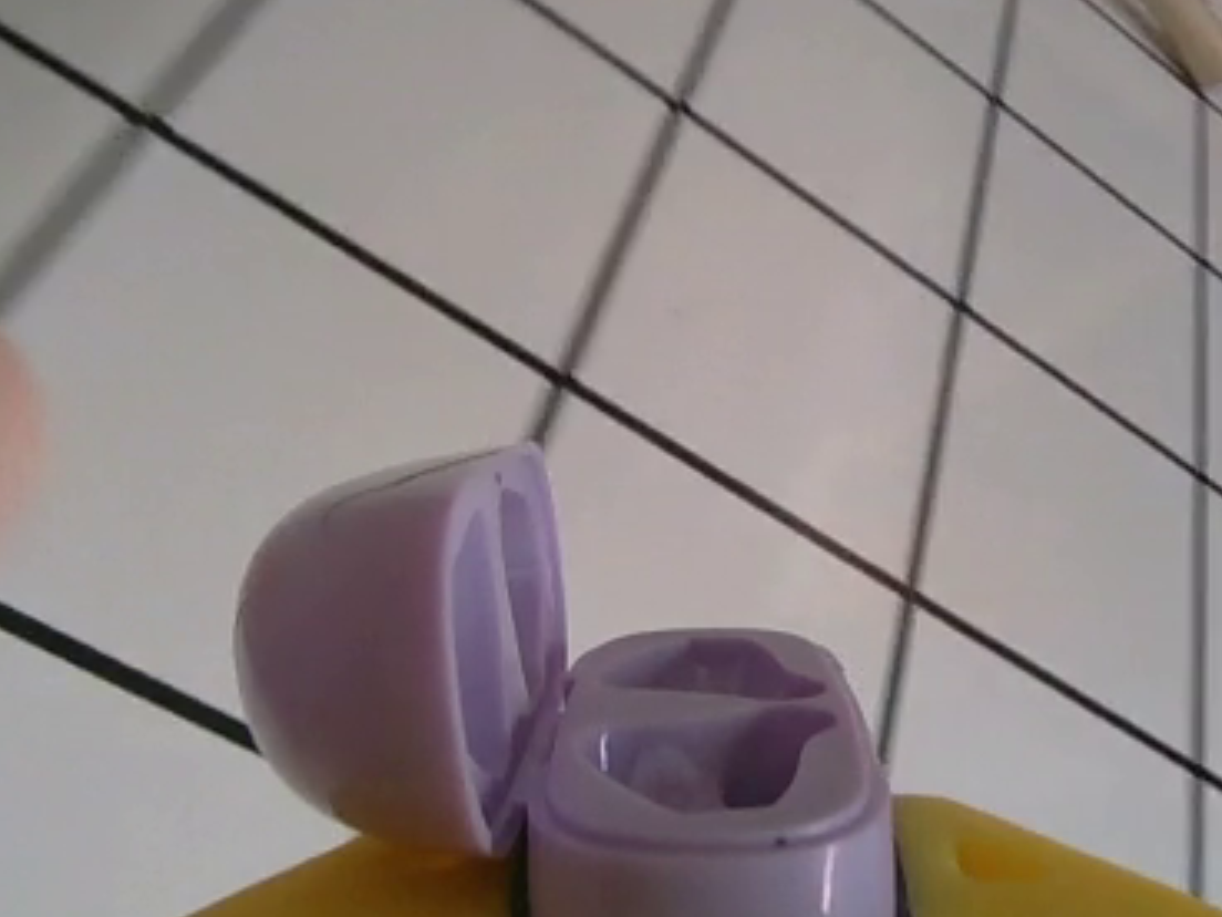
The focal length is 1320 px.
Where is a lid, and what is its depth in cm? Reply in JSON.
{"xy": [406, 596], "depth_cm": 7.4}
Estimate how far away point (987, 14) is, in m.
0.468
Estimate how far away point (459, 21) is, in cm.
32.2
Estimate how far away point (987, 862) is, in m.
0.081
